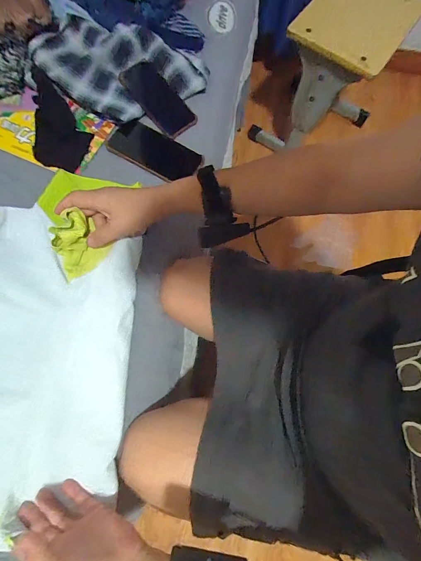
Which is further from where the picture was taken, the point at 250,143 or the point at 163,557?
the point at 250,143

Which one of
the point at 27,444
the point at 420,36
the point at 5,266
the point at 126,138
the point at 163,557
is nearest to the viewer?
the point at 163,557

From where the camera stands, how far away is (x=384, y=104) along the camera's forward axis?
1101 mm

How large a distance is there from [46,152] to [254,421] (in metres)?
0.56

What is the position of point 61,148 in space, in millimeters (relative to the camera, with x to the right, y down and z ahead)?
(-265, -235, 514)

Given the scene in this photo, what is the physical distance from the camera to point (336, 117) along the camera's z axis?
1084 mm

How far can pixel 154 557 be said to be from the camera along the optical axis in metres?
0.29

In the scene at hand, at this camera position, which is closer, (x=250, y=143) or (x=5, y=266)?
(x=5, y=266)

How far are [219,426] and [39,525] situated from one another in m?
0.24

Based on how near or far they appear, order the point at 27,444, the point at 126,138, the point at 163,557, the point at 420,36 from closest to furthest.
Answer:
the point at 163,557 < the point at 27,444 < the point at 126,138 < the point at 420,36

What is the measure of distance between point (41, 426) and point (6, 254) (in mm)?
252

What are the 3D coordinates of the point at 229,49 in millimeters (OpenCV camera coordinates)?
(42, -518, 644)

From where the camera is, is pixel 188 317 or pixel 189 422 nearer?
pixel 189 422

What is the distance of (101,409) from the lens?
0.39 meters

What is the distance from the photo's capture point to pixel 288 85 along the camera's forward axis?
1070 millimetres

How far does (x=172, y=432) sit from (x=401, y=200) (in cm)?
39.5

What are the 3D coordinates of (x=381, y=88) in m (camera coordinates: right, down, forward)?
(0.622, -0.699, 1.050)

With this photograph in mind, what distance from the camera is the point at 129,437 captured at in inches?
15.73

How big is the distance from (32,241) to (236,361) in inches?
14.27

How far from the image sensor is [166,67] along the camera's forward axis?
553mm

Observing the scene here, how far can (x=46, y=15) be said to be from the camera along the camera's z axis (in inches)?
21.59

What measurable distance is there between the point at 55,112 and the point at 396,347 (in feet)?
2.08

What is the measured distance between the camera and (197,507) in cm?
34.0
